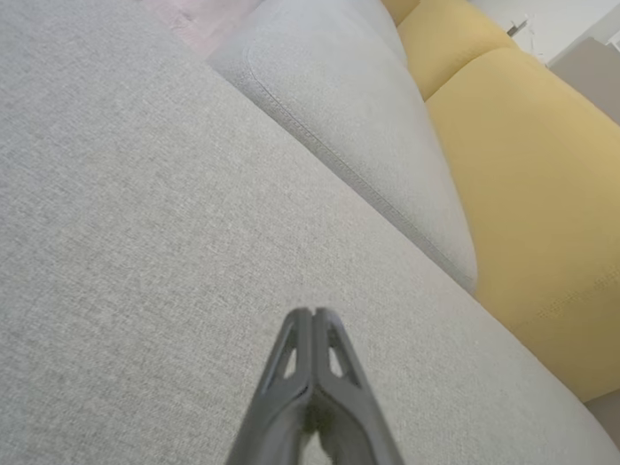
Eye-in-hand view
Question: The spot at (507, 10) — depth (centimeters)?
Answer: Approximately 237.6 centimeters.

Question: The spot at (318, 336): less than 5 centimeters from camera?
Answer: no

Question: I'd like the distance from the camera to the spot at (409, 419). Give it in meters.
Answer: 0.264 meters.

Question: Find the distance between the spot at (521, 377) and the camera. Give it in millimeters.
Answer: Looks like 451 millimeters.

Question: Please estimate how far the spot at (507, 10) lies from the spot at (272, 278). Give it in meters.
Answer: Estimated: 2.649 meters.

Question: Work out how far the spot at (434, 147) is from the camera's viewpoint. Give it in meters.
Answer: I'd estimate 1.036 meters.

